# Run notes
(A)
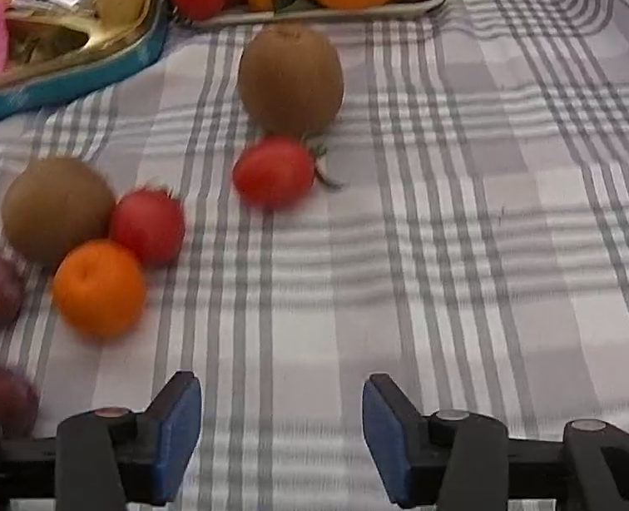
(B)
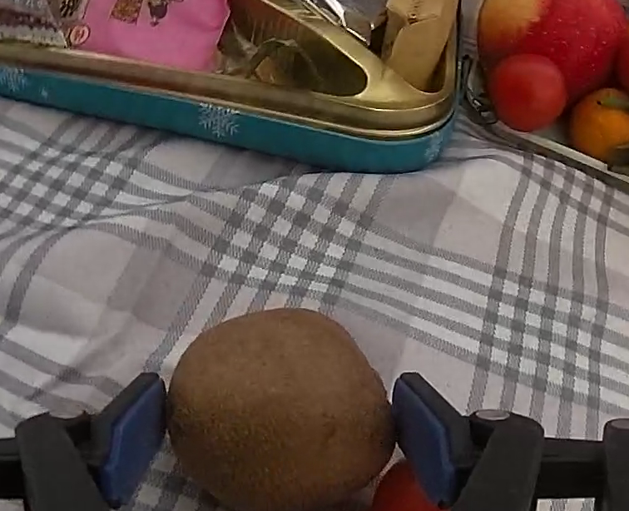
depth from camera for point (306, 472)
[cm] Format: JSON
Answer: {"result_cm": 13.6}
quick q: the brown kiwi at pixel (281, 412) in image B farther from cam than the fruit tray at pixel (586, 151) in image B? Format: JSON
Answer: {"result": false}
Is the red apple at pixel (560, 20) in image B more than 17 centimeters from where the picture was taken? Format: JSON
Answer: {"result": true}
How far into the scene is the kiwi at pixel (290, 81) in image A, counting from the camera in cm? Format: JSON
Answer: {"result_cm": 29.2}
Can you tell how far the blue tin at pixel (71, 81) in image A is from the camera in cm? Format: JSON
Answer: {"result_cm": 35.3}
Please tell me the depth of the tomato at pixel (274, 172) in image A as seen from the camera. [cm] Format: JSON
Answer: {"result_cm": 27.7}
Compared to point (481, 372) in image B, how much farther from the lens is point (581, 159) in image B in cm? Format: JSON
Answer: {"result_cm": 6.5}
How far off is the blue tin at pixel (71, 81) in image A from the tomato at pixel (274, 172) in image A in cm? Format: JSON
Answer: {"result_cm": 16.8}
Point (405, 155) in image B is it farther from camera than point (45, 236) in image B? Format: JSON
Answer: {"result": true}
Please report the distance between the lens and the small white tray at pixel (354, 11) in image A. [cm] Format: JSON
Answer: {"result_cm": 37.7}
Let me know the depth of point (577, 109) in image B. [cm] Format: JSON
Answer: {"result_cm": 27.0}
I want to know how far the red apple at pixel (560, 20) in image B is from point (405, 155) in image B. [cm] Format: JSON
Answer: {"result_cm": 10.1}
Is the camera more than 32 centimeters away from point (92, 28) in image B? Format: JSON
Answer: {"result": false}
